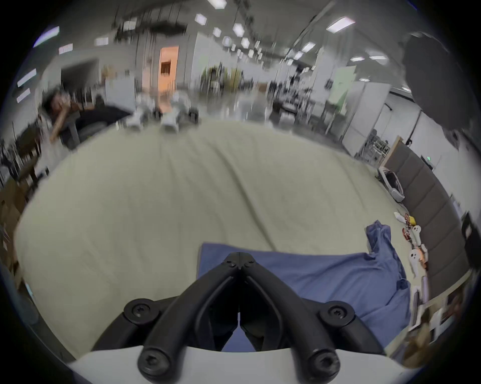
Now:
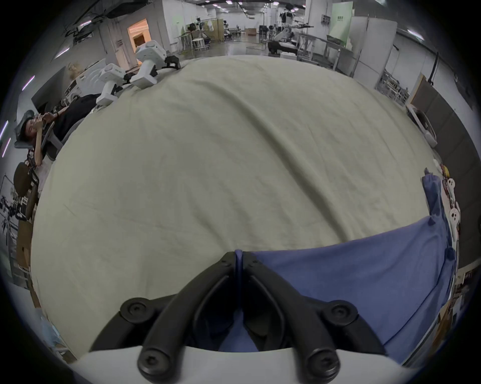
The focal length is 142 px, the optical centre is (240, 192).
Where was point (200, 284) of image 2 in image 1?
on the gripper
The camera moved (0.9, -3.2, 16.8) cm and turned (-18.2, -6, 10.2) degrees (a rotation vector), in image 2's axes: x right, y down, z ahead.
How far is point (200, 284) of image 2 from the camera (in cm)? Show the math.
Same point in image 1: it moves with the camera, so can't triangulate
Depth by eye ≈ 6.4 cm
